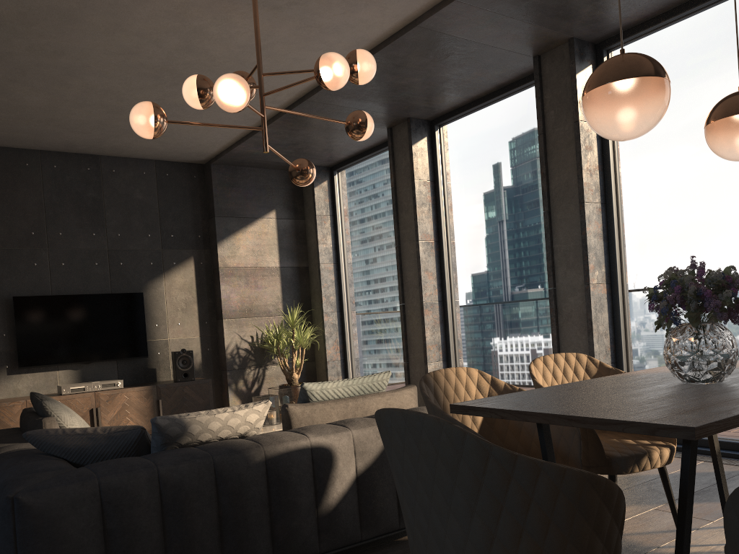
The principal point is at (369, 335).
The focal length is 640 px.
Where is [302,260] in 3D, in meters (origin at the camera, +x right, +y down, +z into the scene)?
(-0.85, -0.94, 8.04)

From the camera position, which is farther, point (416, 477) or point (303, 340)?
point (303, 340)

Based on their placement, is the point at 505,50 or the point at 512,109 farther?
the point at 512,109

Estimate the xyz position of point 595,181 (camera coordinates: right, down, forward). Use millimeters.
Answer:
(1684, -1147, 4745)

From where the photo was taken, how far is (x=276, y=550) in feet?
8.39

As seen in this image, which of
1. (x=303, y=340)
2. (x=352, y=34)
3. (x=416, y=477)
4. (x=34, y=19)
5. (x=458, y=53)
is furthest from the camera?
(x=303, y=340)

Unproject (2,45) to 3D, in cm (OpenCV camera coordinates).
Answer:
(-244, -193, 425)

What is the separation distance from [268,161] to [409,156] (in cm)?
197

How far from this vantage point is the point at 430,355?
20.6 ft

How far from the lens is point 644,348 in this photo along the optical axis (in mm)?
4676

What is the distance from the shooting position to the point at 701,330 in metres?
1.98

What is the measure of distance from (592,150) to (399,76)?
1.64 meters

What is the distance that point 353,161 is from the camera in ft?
24.6

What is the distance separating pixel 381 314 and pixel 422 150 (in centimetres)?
194

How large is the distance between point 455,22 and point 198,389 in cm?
447

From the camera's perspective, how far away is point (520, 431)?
2.53 meters

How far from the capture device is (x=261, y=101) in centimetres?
363

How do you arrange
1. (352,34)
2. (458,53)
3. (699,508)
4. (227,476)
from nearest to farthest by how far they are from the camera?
(227,476) → (699,508) → (352,34) → (458,53)

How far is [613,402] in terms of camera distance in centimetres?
177

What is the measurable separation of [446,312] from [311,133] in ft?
7.49

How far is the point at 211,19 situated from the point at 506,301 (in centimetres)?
329

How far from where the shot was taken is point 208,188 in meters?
7.49

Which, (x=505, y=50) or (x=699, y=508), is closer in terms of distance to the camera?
(x=699, y=508)
